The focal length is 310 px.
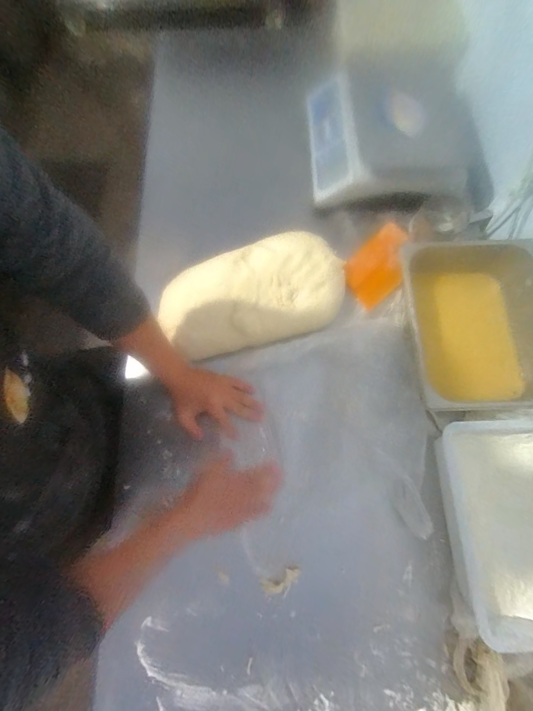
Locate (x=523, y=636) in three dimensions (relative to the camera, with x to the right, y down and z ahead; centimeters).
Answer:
(36.8, 40.1, 44.1)

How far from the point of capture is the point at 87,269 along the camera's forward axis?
1.199ft

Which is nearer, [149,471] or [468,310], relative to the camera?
[149,471]

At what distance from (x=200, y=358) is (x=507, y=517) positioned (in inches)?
23.99

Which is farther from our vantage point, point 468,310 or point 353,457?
point 468,310

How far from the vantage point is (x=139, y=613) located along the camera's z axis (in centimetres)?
51.6

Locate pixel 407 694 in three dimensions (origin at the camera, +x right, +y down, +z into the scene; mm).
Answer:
(224, 537, 488)

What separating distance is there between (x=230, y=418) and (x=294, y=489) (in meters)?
0.18

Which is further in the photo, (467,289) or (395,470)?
(467,289)

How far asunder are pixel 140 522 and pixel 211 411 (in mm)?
218

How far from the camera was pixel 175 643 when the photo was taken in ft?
1.67

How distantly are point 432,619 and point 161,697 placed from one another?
0.46 meters

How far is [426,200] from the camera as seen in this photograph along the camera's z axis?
0.66 metres

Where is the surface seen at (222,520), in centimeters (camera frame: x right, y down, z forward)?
(-7.8, 29.6, 55.3)

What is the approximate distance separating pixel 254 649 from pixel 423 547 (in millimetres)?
329

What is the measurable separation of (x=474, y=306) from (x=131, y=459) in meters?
0.75

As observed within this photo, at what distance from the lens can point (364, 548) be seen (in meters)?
0.55

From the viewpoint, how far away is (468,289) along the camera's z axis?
0.65m

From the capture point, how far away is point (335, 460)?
0.57m

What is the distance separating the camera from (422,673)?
49.5cm

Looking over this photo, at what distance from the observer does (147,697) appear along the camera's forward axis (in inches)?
19.39
